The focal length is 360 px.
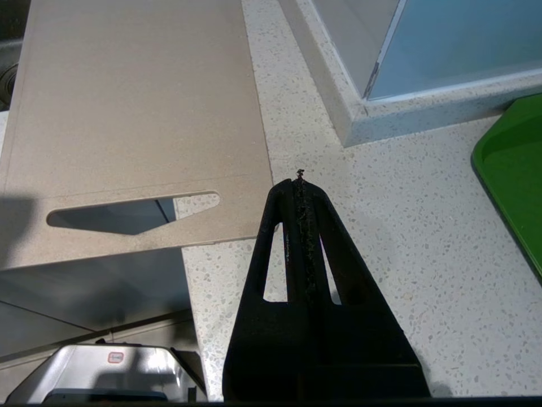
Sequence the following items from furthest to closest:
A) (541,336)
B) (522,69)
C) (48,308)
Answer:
(48,308), (522,69), (541,336)

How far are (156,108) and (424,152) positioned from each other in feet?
0.884

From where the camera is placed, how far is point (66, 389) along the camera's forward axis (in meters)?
0.797

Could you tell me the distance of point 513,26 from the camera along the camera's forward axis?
29.2 centimetres

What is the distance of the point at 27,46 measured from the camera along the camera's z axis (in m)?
0.397

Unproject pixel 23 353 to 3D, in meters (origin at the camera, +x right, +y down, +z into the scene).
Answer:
(-0.706, 0.425, 1.000)

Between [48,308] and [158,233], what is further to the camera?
[48,308]

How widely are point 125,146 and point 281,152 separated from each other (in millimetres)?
151

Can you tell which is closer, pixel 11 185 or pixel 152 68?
pixel 11 185

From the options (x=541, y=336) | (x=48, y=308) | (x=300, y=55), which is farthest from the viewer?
(x=48, y=308)

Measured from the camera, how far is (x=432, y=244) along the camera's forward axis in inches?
12.34

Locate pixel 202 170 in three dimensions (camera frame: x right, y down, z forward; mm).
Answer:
(-64, -31, 335)

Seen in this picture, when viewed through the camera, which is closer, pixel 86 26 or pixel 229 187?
pixel 229 187

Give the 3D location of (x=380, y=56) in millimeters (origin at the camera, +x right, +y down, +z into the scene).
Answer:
(84, -114, 281)

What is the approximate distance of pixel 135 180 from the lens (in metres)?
0.329

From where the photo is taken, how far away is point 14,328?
2.514 feet

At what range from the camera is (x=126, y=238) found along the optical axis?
304 mm

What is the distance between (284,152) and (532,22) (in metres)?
0.226

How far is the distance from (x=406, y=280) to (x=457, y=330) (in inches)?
2.04

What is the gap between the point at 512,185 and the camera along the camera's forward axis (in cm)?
34.3

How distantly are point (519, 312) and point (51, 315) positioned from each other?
0.824 m

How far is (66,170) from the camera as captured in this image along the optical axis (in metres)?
0.331

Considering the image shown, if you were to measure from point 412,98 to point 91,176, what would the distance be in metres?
0.303
